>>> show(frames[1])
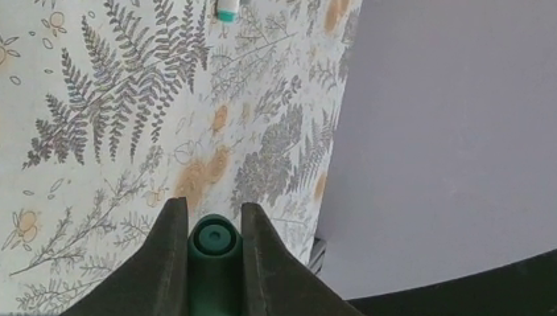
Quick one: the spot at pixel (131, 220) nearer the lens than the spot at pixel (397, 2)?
yes
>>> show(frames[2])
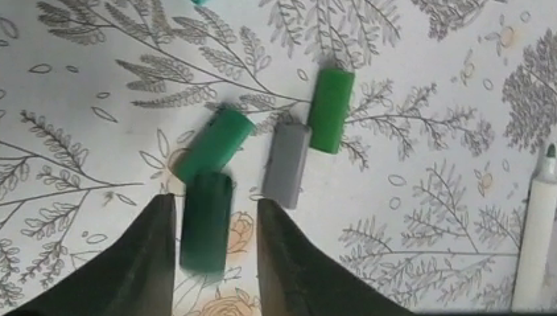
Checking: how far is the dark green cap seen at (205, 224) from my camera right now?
18.1cm
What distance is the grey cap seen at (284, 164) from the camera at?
20.9cm
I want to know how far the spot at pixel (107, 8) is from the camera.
16.1cm
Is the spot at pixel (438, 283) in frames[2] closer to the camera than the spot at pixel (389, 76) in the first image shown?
yes
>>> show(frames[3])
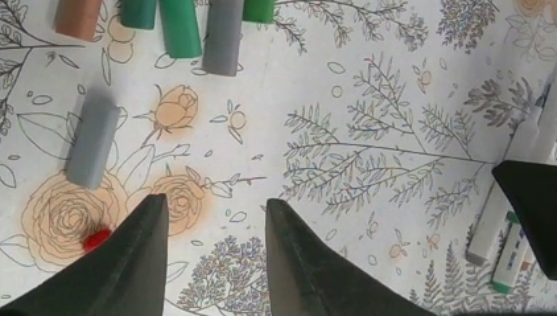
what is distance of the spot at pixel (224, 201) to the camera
24.5cm
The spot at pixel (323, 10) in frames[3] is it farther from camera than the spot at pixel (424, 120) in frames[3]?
no
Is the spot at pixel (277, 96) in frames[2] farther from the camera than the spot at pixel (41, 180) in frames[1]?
no
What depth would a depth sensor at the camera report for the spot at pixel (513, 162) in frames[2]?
30.1cm
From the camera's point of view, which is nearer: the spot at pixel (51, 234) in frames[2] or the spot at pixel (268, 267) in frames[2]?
the spot at pixel (268, 267) in frames[2]
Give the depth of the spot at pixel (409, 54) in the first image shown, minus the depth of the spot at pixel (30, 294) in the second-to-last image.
55.0cm
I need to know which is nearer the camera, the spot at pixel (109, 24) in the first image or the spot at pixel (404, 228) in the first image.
the spot at pixel (109, 24) in the first image
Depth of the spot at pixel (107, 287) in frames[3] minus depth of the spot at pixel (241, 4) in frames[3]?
-12.7cm
